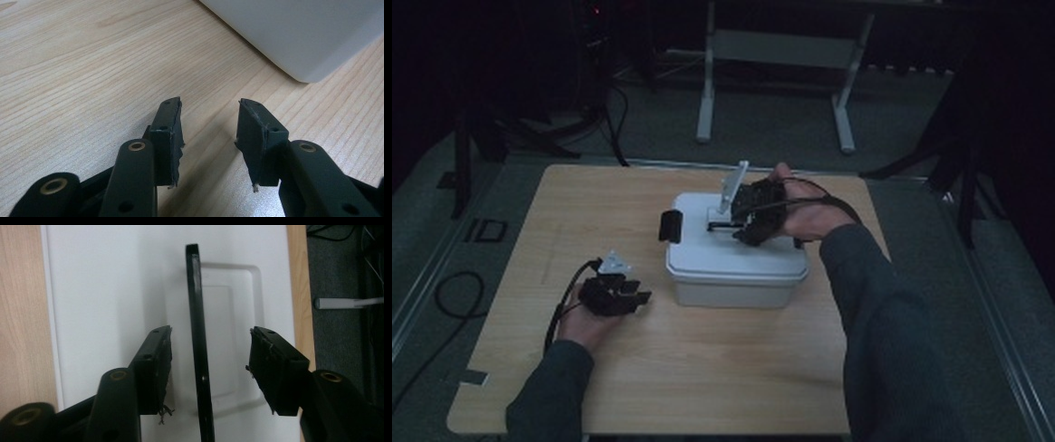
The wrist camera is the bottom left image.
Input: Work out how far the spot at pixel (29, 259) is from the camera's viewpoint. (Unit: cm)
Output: 21.7 cm.
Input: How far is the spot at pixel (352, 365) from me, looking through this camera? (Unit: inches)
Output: 53.5 in.
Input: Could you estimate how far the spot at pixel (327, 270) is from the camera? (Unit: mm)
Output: 1249 mm.
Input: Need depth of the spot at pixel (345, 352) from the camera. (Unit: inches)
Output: 52.4 in.
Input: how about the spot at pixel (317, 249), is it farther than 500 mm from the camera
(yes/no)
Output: Yes.
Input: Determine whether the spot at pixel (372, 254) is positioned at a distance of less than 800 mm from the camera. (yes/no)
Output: No.
